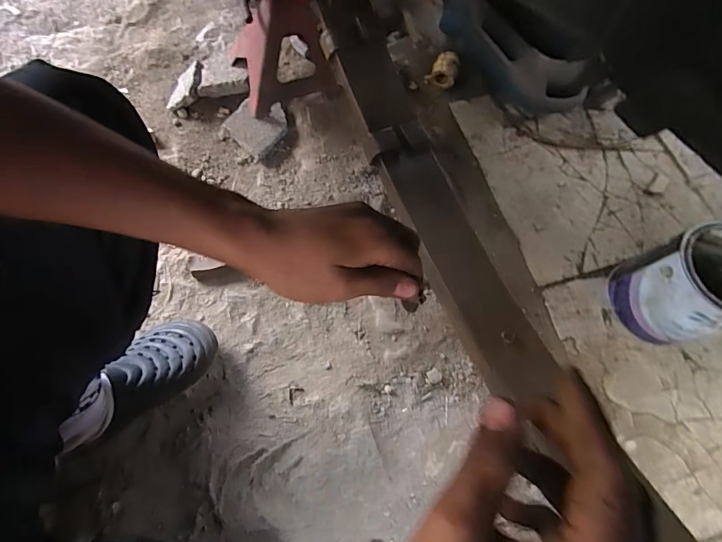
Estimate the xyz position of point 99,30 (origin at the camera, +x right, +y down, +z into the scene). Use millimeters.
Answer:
(-557, -509, 834)

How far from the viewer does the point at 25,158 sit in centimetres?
22.9

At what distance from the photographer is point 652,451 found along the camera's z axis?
643 millimetres

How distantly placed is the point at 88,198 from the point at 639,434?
0.76m

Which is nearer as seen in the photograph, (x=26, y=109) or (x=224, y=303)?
(x=26, y=109)

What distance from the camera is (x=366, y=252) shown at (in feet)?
0.91

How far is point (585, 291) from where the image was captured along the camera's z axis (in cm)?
72.1

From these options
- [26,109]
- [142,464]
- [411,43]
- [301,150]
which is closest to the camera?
[26,109]

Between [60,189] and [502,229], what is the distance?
0.66 meters

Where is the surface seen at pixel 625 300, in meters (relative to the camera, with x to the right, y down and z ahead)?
(0.406, 0.046, 0.687)

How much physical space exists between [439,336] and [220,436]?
1.194 ft

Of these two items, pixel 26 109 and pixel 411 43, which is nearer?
pixel 26 109

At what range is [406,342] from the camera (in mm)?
655

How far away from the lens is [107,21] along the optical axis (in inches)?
33.46

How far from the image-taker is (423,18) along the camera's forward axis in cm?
86.1

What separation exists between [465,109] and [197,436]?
0.74m

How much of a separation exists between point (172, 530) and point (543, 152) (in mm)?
860

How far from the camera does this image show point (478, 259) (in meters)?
0.48

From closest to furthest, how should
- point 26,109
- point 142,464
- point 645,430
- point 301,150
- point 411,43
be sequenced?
point 26,109
point 142,464
point 645,430
point 301,150
point 411,43

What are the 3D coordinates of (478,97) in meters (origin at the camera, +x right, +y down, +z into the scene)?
(0.224, -0.336, 0.834)

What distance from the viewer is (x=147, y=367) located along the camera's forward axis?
1.815 ft

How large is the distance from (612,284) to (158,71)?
3.073 ft

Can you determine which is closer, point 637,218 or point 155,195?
point 155,195
